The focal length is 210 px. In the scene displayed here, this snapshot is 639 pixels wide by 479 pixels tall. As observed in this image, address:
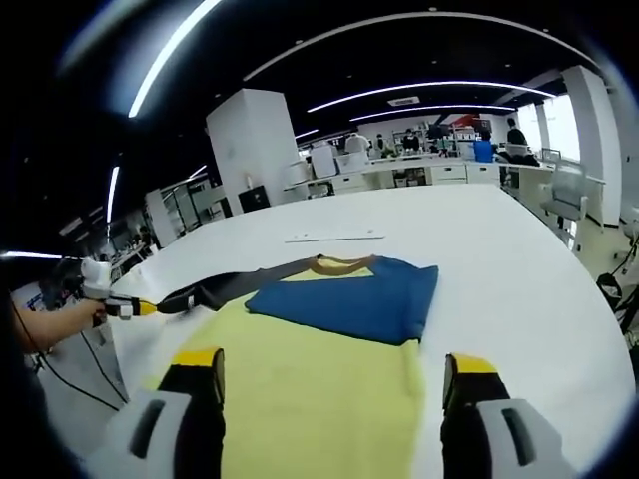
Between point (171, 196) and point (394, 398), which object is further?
point (171, 196)

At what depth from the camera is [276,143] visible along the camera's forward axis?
302.5 centimetres

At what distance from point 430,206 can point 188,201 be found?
625.8 centimetres

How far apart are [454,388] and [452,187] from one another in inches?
35.69

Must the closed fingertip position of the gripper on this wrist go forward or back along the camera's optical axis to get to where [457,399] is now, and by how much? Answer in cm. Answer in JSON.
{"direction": "back", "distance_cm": 6.9}

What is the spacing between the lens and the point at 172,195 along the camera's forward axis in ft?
15.321

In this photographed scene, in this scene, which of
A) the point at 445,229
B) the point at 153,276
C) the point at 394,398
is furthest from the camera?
the point at 153,276

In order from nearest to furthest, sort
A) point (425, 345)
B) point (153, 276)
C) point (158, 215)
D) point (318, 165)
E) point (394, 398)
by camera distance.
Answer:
point (394, 398)
point (425, 345)
point (153, 276)
point (318, 165)
point (158, 215)

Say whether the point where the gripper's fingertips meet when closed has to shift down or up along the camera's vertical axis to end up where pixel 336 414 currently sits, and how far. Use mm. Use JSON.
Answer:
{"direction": "down", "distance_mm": 86}

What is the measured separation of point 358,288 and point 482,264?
218 mm

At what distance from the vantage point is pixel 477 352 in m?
0.165

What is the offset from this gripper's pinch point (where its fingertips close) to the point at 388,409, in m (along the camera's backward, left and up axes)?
(-0.012, -0.038, -0.076)

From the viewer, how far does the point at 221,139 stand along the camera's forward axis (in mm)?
2824

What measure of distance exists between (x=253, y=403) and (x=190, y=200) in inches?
251.08

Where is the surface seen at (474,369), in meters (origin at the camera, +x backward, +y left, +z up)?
(-0.071, -0.068, -0.054)

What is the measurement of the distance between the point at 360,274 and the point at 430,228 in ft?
0.770

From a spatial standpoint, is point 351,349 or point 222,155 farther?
point 222,155

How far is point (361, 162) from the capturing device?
91.03 inches

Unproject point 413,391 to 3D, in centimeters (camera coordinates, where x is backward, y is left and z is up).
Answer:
(-14.8, -7.4, -12.0)

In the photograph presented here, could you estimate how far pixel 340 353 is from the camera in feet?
0.691

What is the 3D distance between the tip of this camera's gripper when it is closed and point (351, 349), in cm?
9.8

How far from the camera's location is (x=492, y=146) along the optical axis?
1647mm

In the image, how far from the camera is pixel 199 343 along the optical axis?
270 mm

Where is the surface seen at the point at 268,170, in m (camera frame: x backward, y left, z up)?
(-2.864, 0.925, 1.275)

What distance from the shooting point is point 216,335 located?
28.0cm

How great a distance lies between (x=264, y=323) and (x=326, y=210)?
1.999ft

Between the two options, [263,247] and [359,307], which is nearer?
[359,307]
